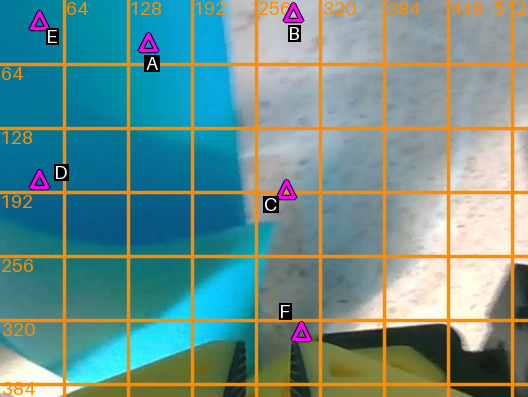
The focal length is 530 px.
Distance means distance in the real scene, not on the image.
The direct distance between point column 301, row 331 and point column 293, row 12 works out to 3.8 inches.
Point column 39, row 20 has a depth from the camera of 2.9 inches.
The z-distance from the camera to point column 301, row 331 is 6.4 inches.
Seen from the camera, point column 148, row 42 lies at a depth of 3.5 inches.
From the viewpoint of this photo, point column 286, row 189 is 5.2 inches away.
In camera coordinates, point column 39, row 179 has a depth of 3.2 inches.
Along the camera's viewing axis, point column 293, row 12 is 4.4 inches out.
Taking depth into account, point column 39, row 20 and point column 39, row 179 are 1.0 inches apart.
